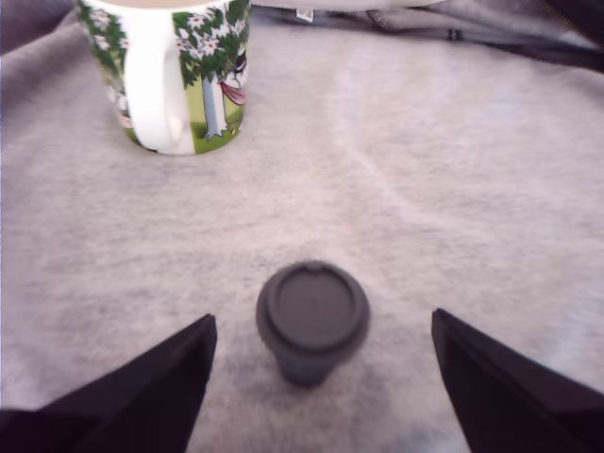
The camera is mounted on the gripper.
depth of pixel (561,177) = 0.23 metres
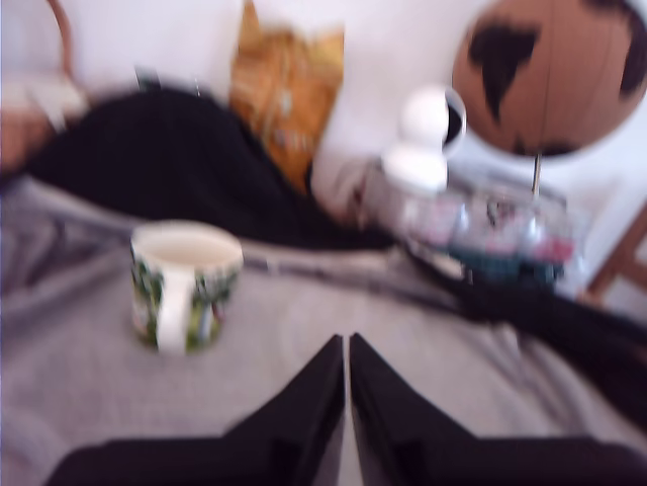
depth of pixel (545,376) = 0.42 metres
